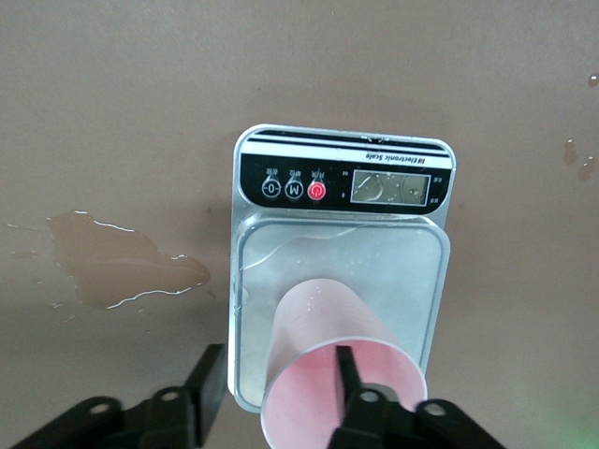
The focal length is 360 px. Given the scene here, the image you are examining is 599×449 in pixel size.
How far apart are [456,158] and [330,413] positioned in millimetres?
194

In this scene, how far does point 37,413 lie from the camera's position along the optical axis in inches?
10.73

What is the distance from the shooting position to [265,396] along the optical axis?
0.16m

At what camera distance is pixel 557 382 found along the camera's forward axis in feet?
1.16

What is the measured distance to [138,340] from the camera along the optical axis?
0.880 feet

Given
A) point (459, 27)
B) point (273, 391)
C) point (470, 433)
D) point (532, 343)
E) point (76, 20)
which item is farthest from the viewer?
point (532, 343)

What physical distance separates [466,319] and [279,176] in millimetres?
210

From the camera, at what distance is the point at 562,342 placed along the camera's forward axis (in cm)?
34.0

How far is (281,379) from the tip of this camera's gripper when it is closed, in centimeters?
1.9

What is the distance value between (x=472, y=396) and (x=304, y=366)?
226mm

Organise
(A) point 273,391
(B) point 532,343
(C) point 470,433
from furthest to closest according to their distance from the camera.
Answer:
(B) point 532,343 → (A) point 273,391 → (C) point 470,433

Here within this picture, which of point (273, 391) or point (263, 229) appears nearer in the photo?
point (273, 391)

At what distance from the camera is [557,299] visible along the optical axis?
1.057ft

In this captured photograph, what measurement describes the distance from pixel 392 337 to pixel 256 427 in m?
0.20

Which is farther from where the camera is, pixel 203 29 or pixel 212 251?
pixel 212 251

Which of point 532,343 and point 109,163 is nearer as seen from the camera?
point 109,163

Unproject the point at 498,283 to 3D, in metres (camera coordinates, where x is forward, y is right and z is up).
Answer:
(0.306, 0.166, -0.047)

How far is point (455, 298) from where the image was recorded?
0.995 ft

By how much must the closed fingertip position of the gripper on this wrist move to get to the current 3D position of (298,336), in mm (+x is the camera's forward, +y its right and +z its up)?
(4, 8, 12)

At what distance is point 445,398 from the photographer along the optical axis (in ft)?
1.10

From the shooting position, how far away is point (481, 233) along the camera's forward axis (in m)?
0.29

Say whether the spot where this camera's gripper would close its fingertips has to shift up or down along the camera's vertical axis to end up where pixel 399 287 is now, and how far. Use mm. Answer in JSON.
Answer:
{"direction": "up", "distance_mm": 22}

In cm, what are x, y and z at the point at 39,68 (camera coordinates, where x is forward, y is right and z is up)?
(20.6, -15.0, 9.2)

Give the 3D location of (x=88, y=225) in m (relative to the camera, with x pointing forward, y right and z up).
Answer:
(0.237, -0.141, 0.002)

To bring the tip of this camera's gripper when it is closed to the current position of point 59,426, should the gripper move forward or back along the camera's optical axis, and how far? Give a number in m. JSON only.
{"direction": "back", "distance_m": 0.065}

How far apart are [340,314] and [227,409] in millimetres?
181

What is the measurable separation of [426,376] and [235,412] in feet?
0.56
